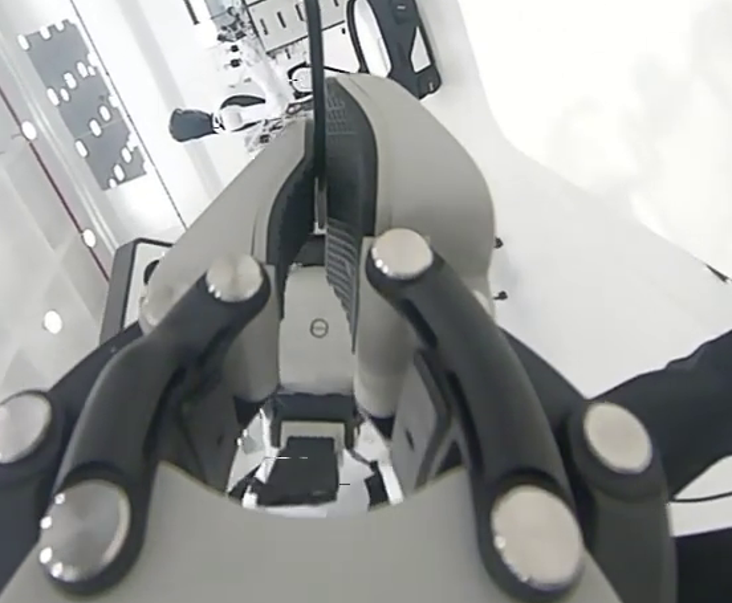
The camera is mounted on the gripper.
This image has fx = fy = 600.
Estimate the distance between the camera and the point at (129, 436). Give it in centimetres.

7.4

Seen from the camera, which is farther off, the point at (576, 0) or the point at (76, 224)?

point at (76, 224)

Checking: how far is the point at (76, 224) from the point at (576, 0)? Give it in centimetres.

683.8

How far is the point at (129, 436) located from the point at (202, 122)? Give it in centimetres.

317.6

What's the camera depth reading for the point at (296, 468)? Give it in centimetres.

27.4

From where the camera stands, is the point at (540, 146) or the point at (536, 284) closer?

point at (540, 146)

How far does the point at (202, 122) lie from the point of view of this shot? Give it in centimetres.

298.1

